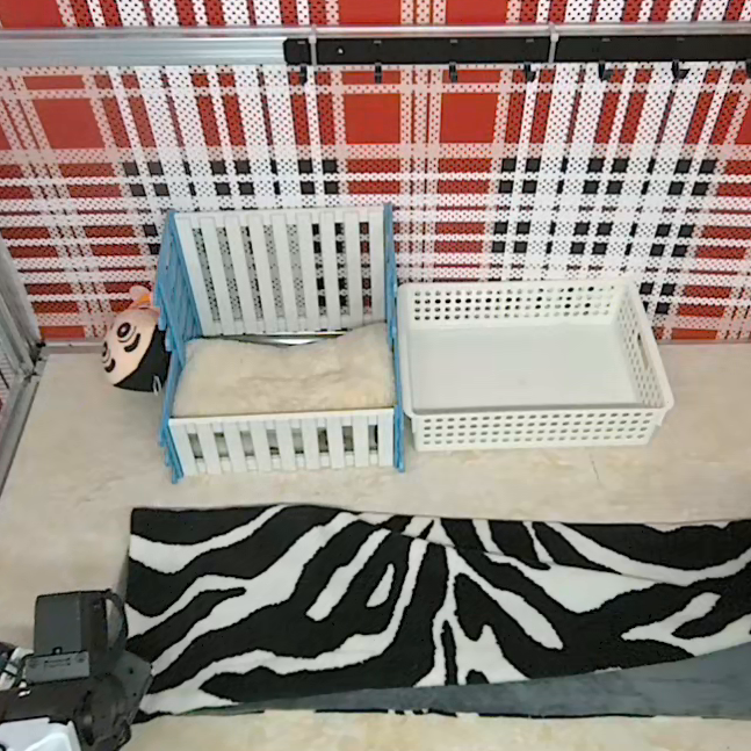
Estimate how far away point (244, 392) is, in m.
1.08
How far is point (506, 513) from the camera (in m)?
1.06
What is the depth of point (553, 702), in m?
0.89
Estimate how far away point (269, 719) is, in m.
0.89
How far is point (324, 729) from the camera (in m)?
0.89
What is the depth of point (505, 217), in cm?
114.4
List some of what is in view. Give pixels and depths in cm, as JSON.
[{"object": "panda plush toy", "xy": [134, 352], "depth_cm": 111.5}]
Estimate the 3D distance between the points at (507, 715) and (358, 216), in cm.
64.2
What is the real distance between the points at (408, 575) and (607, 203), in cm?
55.4
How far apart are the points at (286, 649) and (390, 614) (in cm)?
12.0
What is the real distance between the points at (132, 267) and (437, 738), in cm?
76.3
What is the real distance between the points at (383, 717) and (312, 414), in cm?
36.8
